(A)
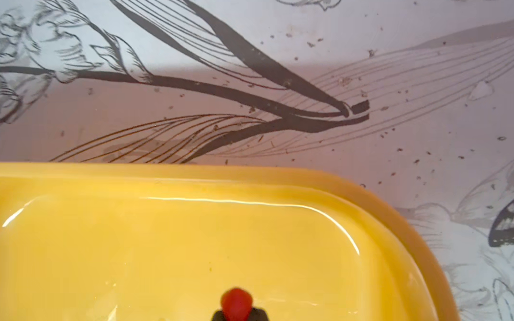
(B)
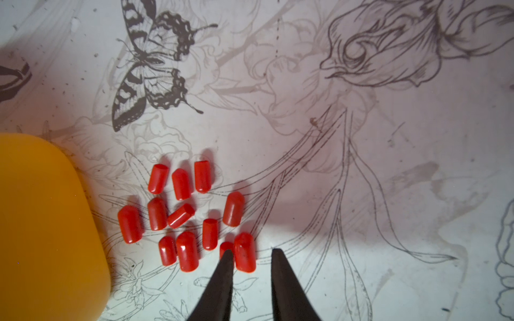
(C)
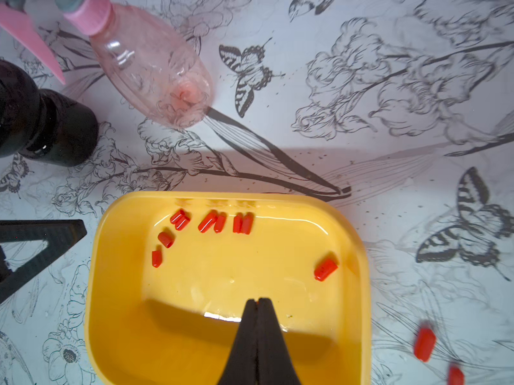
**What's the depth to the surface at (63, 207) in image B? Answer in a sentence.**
I'd estimate 118 mm.

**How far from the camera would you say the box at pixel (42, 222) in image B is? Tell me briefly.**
Close to 105 mm.

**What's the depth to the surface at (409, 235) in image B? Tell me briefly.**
Maybe 98 mm.

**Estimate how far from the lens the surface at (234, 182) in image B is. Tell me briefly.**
Maybe 113 mm.

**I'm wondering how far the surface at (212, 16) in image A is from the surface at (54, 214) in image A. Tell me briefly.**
Best guess: 146 mm.

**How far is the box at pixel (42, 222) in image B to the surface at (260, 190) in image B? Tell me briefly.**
Looks like 129 mm.

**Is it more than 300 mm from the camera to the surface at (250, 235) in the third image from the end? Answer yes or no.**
No.

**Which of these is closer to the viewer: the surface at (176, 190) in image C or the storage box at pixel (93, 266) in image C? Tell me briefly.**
The storage box at pixel (93, 266) in image C.

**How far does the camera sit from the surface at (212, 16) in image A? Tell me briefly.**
181 mm or so.

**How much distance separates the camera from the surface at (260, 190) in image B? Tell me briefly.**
110 mm or so.

